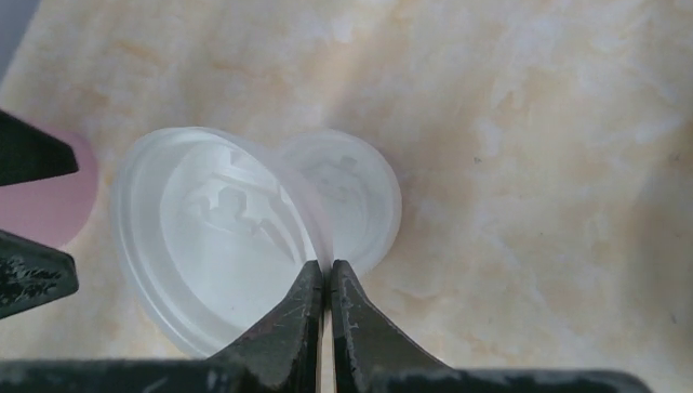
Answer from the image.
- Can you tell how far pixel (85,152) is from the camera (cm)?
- Its depth is about 39.1 cm.
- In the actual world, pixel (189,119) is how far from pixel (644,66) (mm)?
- Straight line: 310 mm.
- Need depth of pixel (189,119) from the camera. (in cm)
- It's roughly 36.8 cm from the lens.
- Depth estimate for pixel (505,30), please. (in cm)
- It's 29.3 cm away.
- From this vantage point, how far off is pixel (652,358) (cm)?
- Pixel (652,358) sits about 23.5 cm away.
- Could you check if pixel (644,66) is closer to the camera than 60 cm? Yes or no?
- yes
